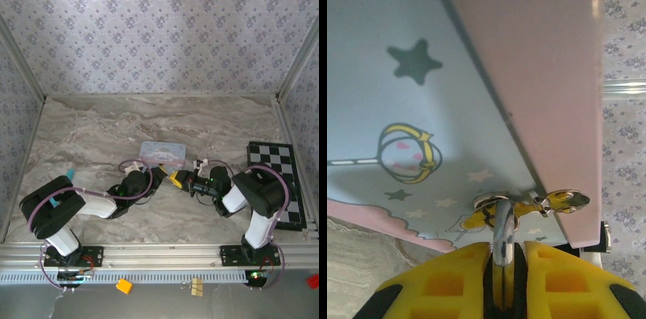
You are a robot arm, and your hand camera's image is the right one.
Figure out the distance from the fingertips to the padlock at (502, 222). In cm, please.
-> 2.6 cm
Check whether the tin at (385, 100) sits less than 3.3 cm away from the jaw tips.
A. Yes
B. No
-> B. No
